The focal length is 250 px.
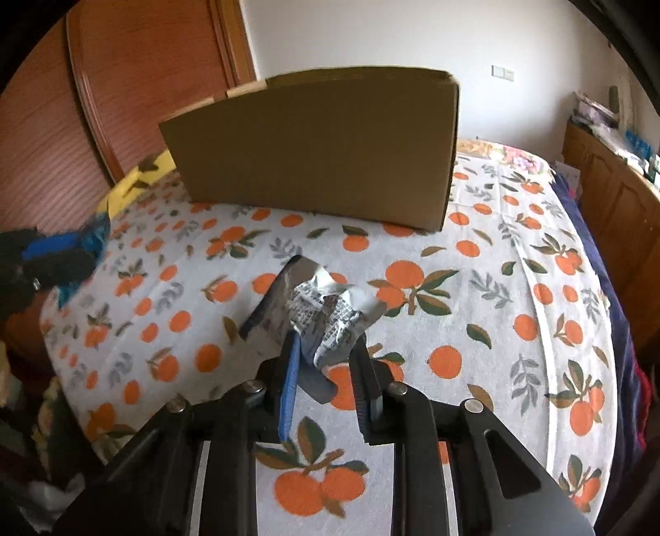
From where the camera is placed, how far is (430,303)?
0.15m

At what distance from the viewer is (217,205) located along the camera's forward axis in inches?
11.00

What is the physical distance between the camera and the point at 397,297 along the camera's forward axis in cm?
16.0

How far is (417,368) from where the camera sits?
0.13 meters

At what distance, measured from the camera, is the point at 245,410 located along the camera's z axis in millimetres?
65

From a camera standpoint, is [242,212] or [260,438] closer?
[260,438]

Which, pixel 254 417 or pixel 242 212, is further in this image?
pixel 242 212

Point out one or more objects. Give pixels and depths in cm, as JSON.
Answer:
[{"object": "crumpled silver snack packet", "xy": [326, 318], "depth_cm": 11.7}, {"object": "box", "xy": [322, 152], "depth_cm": 18.0}]

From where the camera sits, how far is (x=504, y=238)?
0.18 metres

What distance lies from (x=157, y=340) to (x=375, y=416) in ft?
0.55

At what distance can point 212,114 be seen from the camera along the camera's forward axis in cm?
18.0

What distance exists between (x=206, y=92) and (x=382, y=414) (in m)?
1.21

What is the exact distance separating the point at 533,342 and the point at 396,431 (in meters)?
0.12

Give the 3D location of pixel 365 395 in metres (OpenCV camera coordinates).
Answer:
(0.014, 0.040, 0.075)

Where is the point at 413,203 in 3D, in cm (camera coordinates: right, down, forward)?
(7.0, -5.4, 18.4)

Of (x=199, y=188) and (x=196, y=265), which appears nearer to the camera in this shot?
(x=196, y=265)

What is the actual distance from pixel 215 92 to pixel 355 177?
1.10 m

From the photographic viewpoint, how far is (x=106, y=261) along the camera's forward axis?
0.822 ft
